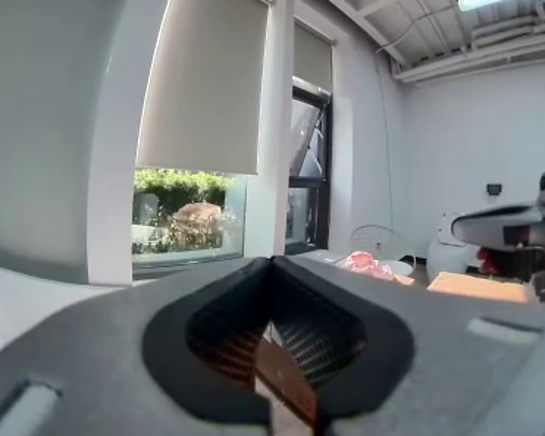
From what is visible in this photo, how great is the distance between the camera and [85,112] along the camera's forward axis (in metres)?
0.800

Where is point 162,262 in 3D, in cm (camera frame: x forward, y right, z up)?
(142.3, -71.5, -31.7)

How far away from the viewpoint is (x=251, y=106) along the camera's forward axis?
4.469 feet

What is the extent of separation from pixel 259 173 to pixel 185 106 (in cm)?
66.0

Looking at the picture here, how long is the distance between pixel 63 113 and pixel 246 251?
1.445 meters

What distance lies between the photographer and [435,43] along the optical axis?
1822mm

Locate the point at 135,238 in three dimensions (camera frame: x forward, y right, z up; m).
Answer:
(1.295, -0.842, -0.166)

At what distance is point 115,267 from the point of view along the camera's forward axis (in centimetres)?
93.8

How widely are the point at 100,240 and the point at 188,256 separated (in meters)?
0.697

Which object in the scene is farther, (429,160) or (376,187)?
(429,160)

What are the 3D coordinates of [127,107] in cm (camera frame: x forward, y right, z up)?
(80.5, -66.9, 45.9)

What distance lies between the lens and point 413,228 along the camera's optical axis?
2.828 meters

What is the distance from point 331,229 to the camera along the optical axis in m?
2.117

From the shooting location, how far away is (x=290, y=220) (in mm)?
2146

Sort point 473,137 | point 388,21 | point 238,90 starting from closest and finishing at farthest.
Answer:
point 238,90
point 388,21
point 473,137

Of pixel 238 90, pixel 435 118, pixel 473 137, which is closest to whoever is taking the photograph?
pixel 238 90

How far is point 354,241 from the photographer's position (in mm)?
2050

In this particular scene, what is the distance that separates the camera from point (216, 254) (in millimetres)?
1658

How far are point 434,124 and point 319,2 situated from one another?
7.090 ft

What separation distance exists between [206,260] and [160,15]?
1558 millimetres

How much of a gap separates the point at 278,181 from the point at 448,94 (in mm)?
2718

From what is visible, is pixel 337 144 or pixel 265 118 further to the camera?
pixel 337 144
